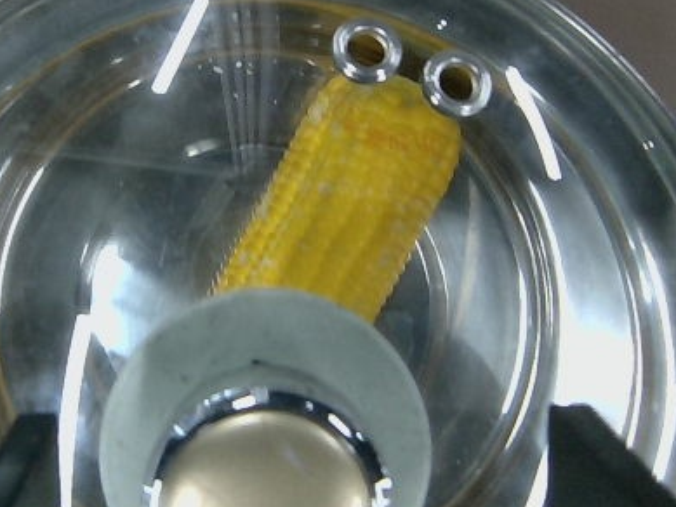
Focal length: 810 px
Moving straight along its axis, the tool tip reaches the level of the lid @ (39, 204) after 11.7 centimeters.
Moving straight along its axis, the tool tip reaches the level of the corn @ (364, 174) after 8.1 centimeters.
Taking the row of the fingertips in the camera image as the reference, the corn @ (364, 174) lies above it.
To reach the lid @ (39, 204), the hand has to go left.
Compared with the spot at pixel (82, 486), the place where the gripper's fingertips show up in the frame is higher.
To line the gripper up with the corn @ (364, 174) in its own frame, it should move 2.5 centimeters right and 3.8 centimeters up.
